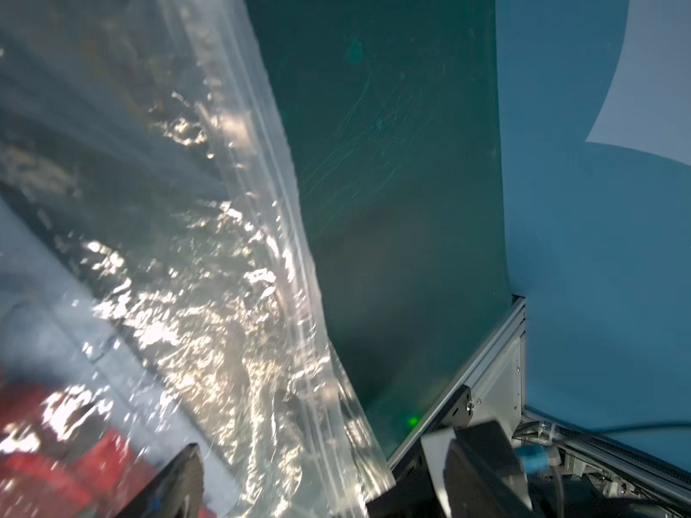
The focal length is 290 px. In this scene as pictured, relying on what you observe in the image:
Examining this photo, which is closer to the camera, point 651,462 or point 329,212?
point 329,212

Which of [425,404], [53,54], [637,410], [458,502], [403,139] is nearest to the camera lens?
[458,502]

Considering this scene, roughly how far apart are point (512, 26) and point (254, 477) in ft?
1.66

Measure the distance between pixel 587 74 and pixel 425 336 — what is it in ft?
1.07

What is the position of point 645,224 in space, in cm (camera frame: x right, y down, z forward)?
(36.6, -4.0, 38.1)

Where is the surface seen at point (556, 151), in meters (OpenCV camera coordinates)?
(0.266, -0.127, 0.388)

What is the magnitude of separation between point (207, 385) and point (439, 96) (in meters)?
0.32

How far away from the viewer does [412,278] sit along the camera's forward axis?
13.07 inches

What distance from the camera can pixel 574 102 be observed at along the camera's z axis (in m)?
0.35

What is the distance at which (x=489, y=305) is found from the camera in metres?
0.47

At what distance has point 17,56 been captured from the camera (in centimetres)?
11.8

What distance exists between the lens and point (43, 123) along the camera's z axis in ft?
0.42

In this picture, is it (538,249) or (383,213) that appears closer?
(383,213)

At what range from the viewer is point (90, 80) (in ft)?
0.44

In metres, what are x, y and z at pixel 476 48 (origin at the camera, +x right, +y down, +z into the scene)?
(0.139, -0.212, 0.325)

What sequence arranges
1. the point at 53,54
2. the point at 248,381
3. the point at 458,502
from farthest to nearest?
the point at 248,381 > the point at 53,54 > the point at 458,502

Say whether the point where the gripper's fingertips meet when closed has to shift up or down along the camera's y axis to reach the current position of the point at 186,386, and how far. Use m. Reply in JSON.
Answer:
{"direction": "down", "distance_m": 0.030}

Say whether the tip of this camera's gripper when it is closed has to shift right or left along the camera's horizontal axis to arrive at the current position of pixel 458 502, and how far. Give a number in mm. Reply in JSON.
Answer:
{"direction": "right", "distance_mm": 39}

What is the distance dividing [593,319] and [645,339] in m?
0.06

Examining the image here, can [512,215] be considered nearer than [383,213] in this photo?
No

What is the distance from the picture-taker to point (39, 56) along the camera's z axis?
0.12 m

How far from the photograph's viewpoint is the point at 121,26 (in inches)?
5.47

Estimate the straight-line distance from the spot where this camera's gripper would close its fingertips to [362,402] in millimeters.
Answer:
243

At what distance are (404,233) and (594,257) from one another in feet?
1.05

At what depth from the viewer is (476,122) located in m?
0.35

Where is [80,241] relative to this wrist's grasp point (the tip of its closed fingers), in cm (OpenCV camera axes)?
(-13.2, -6.0, 4.8)

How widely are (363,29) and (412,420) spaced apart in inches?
16.21
